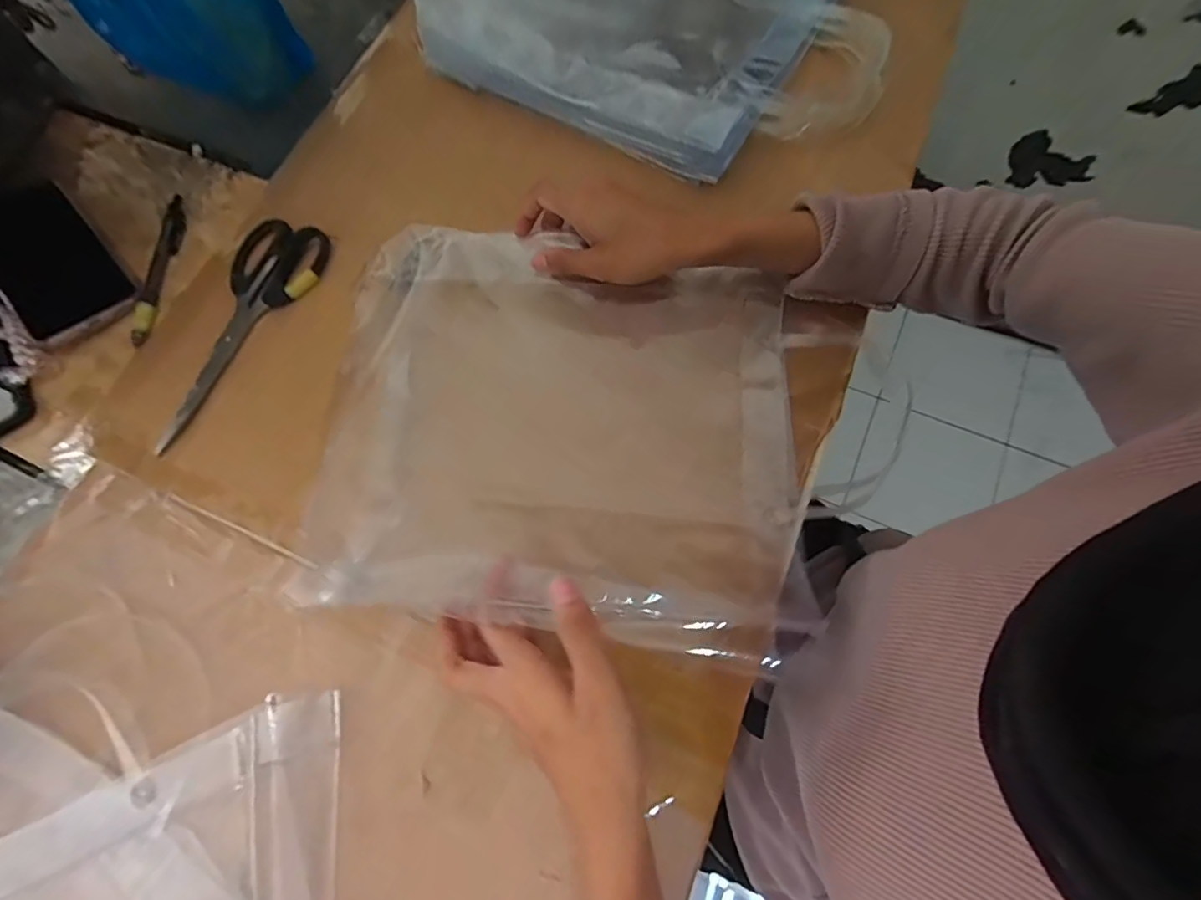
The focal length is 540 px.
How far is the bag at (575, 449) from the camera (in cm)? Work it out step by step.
Opposite edges: (303, 527), (815, 601)
Physical size across the line of sight ≈ 34.0 cm
Size in pixels = √((815 - 303)² + (601 - 527)²) = 517 px
Distance from the camera = focal length × physical size / size in pixels = 540 × 34.0 / 517 = 35.5 cm
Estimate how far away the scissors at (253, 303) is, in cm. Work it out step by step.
Opposite edges: (331, 249), (154, 448)
Physical size across the line of sight ≈ 20.0 cm
Size in pixels = √((331 - 154)² + (448 - 249)²) = 266 px
Distance from the camera = focal length × physical size / size in pixels = 540 × 20.0 / 266 = 40.6 cm
